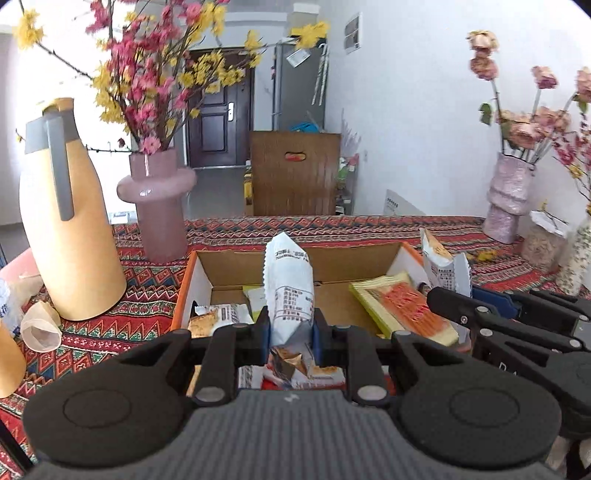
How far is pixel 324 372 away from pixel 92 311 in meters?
0.333

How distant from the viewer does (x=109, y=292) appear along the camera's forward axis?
1.110 ft

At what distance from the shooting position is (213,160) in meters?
4.469

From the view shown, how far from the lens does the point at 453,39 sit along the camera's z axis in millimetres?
779

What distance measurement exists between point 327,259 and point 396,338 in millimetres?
327

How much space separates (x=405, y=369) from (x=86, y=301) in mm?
402

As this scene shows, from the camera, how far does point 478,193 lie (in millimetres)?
864

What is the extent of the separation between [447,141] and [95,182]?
1228 mm

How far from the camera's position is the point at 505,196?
563mm

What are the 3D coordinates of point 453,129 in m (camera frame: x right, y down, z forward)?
(0.679, -0.495, 0.948)

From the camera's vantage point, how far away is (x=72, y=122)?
249 millimetres

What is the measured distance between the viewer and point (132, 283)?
1.328 ft

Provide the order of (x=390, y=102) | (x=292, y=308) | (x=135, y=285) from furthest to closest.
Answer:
(x=390, y=102)
(x=135, y=285)
(x=292, y=308)

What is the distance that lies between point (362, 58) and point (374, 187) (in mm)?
1025

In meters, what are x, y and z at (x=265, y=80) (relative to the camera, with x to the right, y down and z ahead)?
(-0.447, -2.668, 3.867)

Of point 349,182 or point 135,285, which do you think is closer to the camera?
point 135,285

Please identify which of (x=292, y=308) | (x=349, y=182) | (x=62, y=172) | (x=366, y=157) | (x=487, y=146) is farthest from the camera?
(x=349, y=182)

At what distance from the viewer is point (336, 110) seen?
7.894 ft

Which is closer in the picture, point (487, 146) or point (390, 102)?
point (487, 146)

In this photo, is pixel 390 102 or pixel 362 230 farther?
pixel 390 102

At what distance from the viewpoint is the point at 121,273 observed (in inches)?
14.88

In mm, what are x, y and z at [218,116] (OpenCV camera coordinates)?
(-1260, -2190, 4183)

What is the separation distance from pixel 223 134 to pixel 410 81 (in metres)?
3.759
